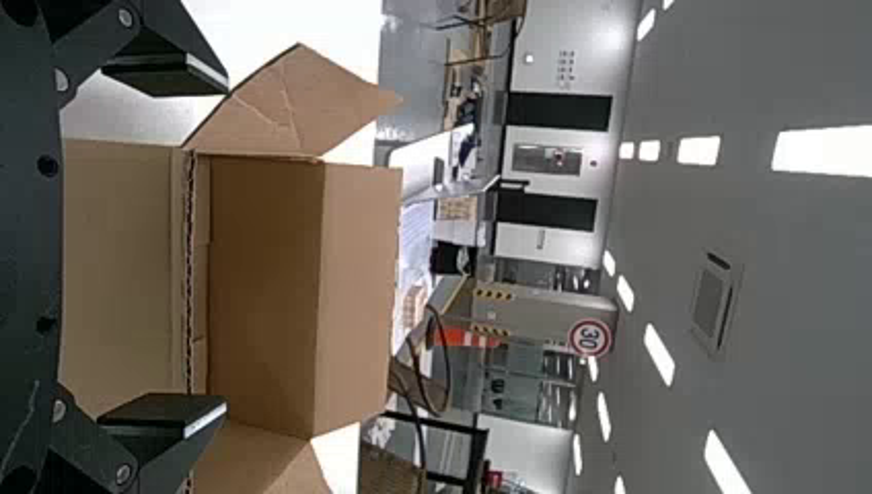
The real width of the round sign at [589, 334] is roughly 467 millimetres.
